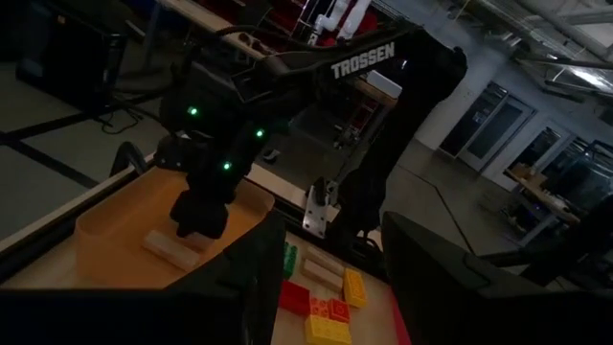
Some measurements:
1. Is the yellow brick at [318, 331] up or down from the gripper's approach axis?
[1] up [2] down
[2]
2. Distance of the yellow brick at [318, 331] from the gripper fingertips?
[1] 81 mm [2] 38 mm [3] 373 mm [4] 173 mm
[3]
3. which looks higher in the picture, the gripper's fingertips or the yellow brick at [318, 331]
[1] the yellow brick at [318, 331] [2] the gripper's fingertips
[2]
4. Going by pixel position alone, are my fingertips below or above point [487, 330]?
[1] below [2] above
[2]
